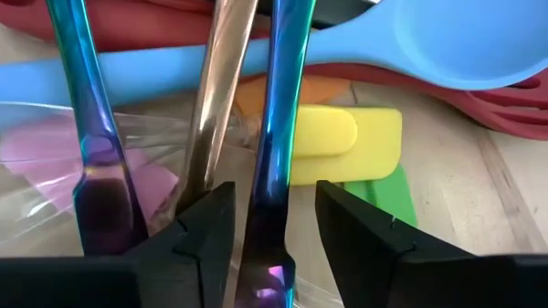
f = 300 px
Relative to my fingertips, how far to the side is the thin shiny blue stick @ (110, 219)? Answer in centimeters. left by 5.5 cm
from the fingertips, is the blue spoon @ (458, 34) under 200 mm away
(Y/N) Y
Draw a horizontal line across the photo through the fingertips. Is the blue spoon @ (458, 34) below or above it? above
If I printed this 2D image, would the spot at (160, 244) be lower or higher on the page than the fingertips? lower
